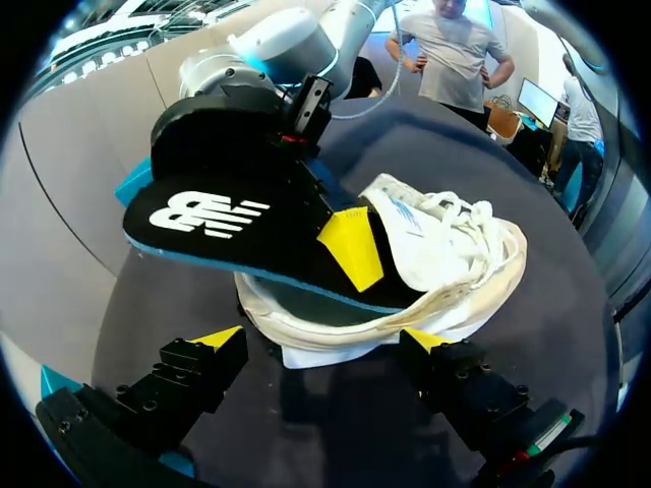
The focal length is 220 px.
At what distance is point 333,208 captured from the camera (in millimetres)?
101

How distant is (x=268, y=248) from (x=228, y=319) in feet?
0.588

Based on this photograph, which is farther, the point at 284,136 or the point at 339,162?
the point at 339,162

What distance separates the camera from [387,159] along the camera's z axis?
37.7 centimetres

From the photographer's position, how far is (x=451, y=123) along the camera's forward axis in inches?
18.73

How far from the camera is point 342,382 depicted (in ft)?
0.544

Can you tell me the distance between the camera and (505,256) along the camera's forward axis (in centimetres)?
13.3

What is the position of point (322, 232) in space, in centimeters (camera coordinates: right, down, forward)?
(0.0, -0.8, 10.7)

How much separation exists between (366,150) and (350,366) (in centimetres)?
39.5

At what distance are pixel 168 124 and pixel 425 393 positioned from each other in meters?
0.183

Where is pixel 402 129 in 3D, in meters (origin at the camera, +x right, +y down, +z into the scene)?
(0.202, -0.307, 0.465)

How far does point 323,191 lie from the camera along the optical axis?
107mm

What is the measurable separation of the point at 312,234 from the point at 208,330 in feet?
0.661

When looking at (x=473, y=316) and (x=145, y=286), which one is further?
(x=145, y=286)

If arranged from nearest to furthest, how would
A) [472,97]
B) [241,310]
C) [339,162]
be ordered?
[241,310]
[339,162]
[472,97]

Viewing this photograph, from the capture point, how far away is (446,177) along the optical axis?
1.036ft

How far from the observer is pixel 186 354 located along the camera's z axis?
2.41 inches

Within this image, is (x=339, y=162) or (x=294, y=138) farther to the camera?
(x=339, y=162)

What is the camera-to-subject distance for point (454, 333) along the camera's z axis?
5.76 inches

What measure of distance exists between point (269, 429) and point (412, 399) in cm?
13.3

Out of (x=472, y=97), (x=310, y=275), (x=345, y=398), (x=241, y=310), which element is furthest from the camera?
(x=472, y=97)

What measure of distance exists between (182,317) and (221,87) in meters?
0.275

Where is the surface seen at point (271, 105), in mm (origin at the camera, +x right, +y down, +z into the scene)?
(-35, -96, 117)
